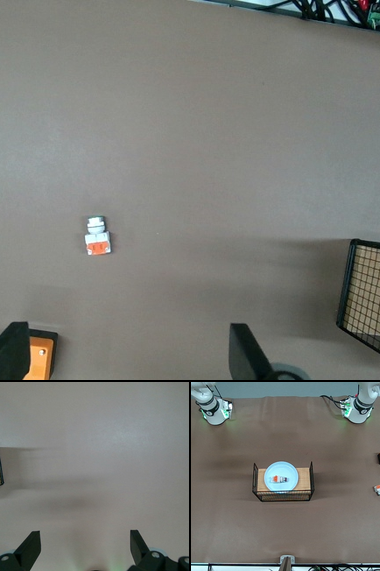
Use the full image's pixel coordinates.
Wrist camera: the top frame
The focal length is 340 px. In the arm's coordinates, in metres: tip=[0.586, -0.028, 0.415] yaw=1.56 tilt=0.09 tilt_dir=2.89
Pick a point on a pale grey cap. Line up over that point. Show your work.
Pale grey cap: pixel (97, 237)
Spot straight below the gripper: (140, 248)
Gap right in the picture ≈ -0.069 m
Gap up in the picture ≈ 0.023 m
Picture right, in the arm's axes = (cos(yaw), sin(yaw)) = (cos(1.56), sin(1.56)) = (0.011, 1.000)
Picture up, in the arm's axes = (-sin(yaw), cos(yaw)) = (-1.000, 0.011)
Move = gap right · picture right + gap up · picture up = -0.069 · (0.011, 1.000) + 0.023 · (-1.000, 0.011) = (-0.024, -0.069) m
New position = tip + move = (0.586, -0.028) + (-0.024, -0.069) = (0.562, -0.097) m
Distance to move = √((-0.024)² + (-0.069)²) = 0.073 m
Already lined up (within 0.02 m)? 0.073 ≥ 0.02, so no
